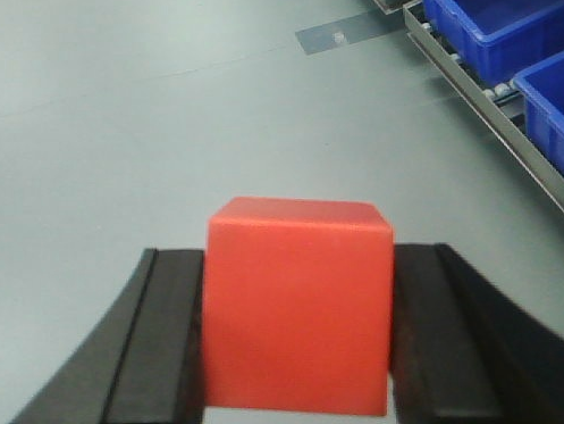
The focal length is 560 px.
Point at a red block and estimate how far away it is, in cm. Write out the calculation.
Position in the image: (299, 271)
Edges: (204, 301), (391, 310)
Size in pixels = √((391 − 204)² + (310 − 301)²) = 187 px
Physical size ≈ 3.5 cm
Depth = focal length × physical size / size in pixels = 560 × 3.5 / 187 = 10.5 cm
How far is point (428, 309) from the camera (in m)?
0.100
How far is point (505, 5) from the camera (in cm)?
130.8
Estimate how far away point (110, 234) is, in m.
1.314
